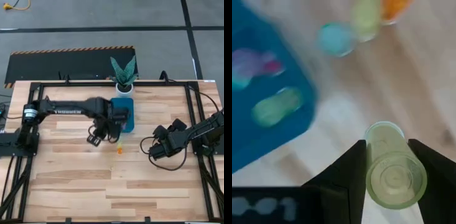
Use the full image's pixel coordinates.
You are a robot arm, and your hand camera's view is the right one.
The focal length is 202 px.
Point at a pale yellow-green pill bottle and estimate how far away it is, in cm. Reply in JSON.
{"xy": [388, 168], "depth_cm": 7.6}
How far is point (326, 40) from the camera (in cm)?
15.6
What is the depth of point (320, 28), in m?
0.21
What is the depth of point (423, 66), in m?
0.22
